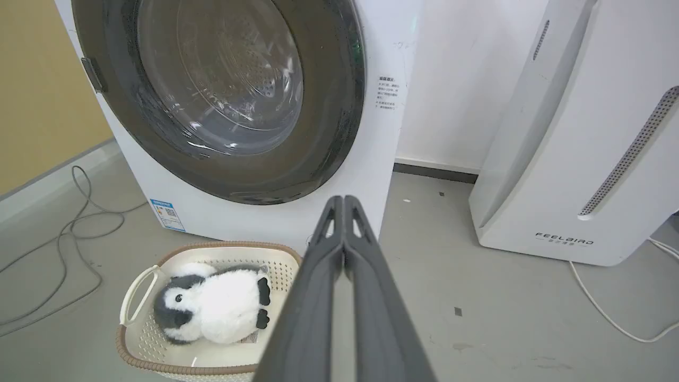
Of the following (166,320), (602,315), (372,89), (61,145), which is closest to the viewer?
(372,89)

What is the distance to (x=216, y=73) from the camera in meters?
0.471

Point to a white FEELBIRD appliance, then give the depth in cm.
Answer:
(583, 159), 51.9 cm

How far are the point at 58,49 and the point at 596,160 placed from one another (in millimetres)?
1554

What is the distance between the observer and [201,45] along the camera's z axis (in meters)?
0.442

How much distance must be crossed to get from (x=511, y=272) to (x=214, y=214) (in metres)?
0.797

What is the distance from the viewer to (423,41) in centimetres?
75.9

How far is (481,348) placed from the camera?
21.56 inches

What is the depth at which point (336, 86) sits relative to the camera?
0.356 metres

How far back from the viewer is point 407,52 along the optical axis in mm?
344

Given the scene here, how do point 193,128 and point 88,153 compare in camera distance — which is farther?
point 88,153

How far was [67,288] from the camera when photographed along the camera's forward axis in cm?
61.3

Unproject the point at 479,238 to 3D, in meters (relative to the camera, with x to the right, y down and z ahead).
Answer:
(0.406, 0.146, 0.750)

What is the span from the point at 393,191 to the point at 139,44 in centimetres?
80.3

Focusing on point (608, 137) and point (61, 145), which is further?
point (61, 145)

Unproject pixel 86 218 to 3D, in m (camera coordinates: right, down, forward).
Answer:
(-0.815, 0.098, 0.807)

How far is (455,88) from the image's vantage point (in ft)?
2.673

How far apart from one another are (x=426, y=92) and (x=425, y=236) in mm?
461
